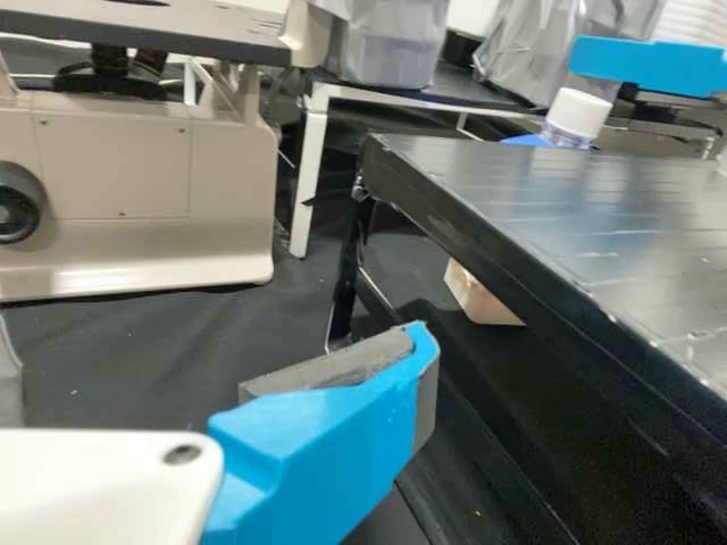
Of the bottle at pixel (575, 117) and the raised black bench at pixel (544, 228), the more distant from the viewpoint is the bottle.
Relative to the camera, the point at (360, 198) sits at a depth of 30 centimeters.
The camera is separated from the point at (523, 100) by 47 centimeters.
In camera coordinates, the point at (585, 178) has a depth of 28 centimeters.
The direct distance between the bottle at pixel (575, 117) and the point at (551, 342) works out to 25 centimeters.
